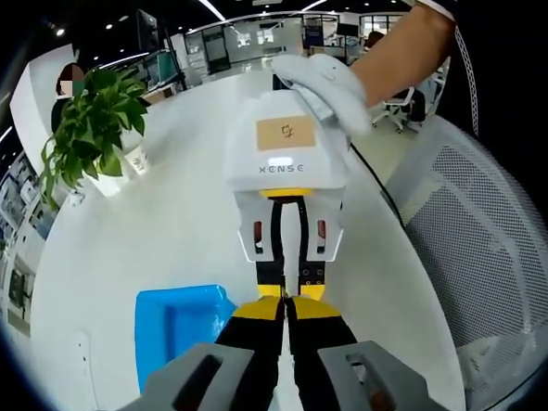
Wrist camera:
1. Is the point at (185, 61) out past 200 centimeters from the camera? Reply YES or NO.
YES.
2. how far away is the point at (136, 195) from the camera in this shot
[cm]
I'd say 39.7 centimeters.
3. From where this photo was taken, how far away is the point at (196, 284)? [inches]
About 9.3 inches from the camera.
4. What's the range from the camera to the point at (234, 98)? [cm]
It's roughly 75.8 centimeters from the lens.
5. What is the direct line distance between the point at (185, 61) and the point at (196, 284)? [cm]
Looks like 591.0 centimeters.
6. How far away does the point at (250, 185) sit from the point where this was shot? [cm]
The point at (250, 185) sits about 9.0 centimeters away.
